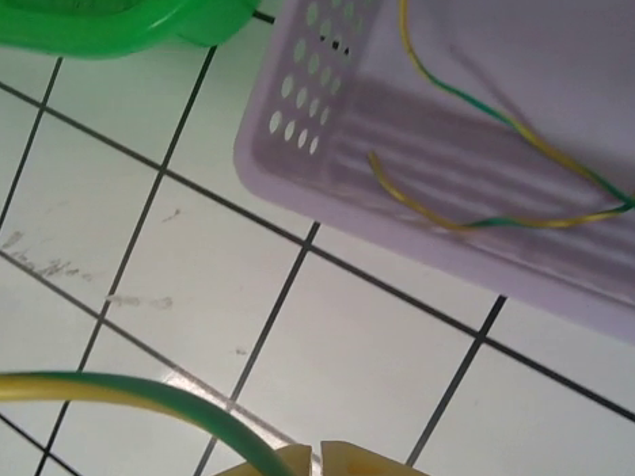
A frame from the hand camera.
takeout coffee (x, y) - Takeout coffee not visible
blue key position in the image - No blue key in view
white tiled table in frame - Yes
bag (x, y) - Bag not visible
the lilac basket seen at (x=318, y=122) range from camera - 25.7 centimeters
